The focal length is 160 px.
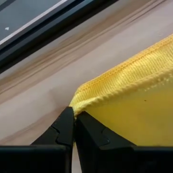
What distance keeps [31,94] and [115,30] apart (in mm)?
110

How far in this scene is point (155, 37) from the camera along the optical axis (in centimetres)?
15.3

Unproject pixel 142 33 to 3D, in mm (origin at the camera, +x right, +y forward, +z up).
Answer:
(51, 156, 49)

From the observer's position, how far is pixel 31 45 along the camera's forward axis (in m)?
0.168

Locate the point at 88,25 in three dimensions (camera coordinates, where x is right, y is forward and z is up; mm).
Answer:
(1, 169, 65)

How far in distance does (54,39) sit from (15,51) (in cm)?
4.5

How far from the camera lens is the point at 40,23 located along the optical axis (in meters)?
0.165

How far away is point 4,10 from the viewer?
53.33 inches

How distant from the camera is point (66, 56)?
16.5 cm

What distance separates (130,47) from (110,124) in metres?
0.077

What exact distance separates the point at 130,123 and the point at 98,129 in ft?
0.187

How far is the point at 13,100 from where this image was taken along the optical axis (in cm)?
16.4

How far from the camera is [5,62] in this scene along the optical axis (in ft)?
0.554

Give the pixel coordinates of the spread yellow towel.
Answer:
(156, 91)

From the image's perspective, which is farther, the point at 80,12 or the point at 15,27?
the point at 15,27

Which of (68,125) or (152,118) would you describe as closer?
(68,125)

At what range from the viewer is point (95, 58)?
0.159 m
